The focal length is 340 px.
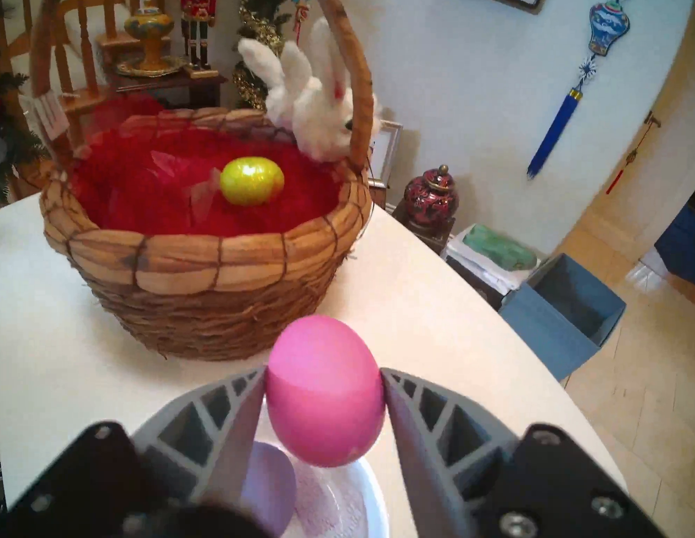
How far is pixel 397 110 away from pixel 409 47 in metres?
0.248

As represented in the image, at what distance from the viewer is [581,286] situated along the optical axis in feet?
4.361

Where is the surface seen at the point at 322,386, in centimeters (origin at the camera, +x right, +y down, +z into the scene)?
(-0.7, 3.5, 9.9)

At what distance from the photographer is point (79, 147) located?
0.211 m

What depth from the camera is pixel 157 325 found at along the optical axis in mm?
210

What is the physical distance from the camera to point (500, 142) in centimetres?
127.1

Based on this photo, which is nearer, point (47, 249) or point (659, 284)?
point (47, 249)

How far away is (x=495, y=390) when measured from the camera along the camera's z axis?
0.296 metres

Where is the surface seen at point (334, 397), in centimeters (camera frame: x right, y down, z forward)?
(-0.4, 3.8, 9.8)

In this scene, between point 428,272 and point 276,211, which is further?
point 428,272

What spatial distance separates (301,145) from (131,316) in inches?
7.27

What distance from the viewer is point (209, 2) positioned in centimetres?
85.7

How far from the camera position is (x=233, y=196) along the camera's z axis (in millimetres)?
227

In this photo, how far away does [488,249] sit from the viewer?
1.242 meters

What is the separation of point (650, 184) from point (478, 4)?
166.9 centimetres

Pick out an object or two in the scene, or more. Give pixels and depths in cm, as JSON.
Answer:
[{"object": "shiny yellow egg", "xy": [252, 182], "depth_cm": 22.4}, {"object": "pink egg", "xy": [323, 394], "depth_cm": 9.8}]

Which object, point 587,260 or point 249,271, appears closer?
point 249,271

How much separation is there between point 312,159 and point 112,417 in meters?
0.250
